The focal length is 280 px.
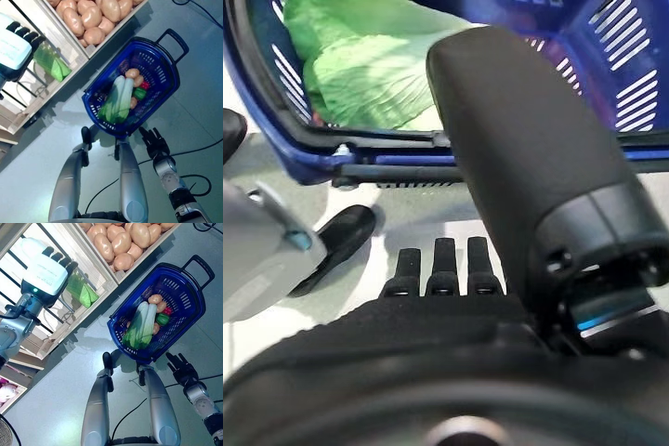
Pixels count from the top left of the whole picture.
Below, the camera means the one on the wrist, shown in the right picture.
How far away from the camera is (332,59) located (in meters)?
0.295

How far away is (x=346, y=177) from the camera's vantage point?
0.693ft

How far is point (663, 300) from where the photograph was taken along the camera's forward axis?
58.1 cm

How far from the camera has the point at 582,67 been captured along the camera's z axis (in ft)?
1.366

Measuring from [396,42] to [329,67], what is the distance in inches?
3.11

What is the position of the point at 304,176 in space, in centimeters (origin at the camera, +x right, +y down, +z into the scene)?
(-10.4, -3.5, 21.8)

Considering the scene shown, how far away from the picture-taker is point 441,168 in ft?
0.721

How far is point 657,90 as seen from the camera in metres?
0.312

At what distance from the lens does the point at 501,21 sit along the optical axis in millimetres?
400

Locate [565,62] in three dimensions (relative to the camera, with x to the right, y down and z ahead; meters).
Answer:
(0.194, -0.258, 0.435)

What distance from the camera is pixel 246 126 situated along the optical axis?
51.0cm

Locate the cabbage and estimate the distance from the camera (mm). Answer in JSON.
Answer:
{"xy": [363, 69], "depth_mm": 307}
